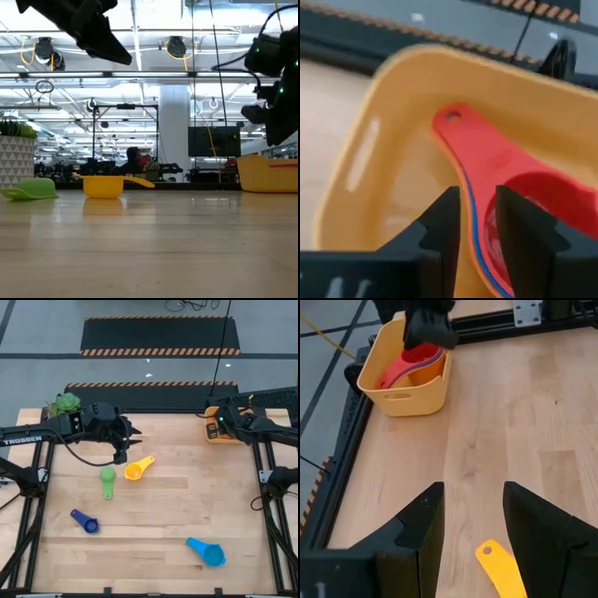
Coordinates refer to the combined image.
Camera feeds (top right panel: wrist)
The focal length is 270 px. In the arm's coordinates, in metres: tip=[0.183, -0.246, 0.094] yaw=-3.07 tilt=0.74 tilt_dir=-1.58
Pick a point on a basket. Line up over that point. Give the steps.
Basket: pixel (391, 108)
Where the gripper would land: (463, 212)
Gap right in the image ≈ -0.045 m
Gap up in the image ≈ 0.066 m
Image right, in the arm's axes = (cos(yaw), sin(yaw)) = (cos(-3.07), sin(-3.07)) = (-0.997, -0.072)
Image up, in the arm's axes = (-sin(yaw), cos(yaw)) = (0.072, -0.997)
Move = gap right × image right + gap up × image up = -0.045 × (-0.997, -0.072) + 0.066 × (0.072, -0.997) = (0.050, -0.063) m
Goal = tip + move = (0.183, -0.246) + (0.050, -0.063) = (0.233, -0.309) m
Distance to move = √(0.050² + (-0.063)²) = 0.080 m
Lined up already (within 0.02 m)? 0.080 ≥ 0.02, so no
